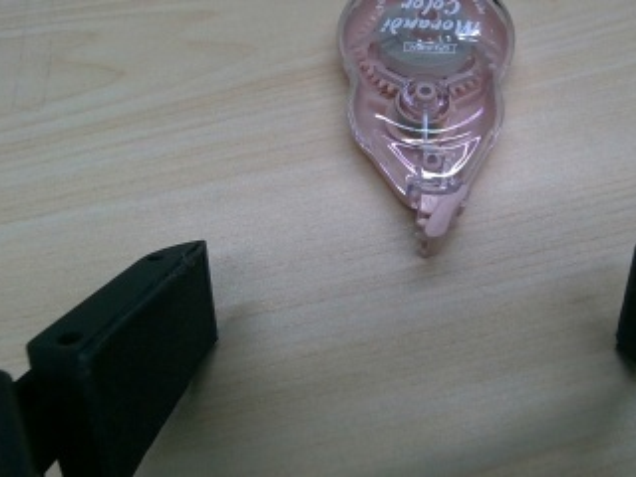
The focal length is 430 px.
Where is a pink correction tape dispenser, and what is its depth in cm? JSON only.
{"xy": [426, 48], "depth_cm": 11.8}
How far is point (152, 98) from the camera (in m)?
0.131
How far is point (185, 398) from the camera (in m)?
0.093
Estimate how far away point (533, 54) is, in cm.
13.8
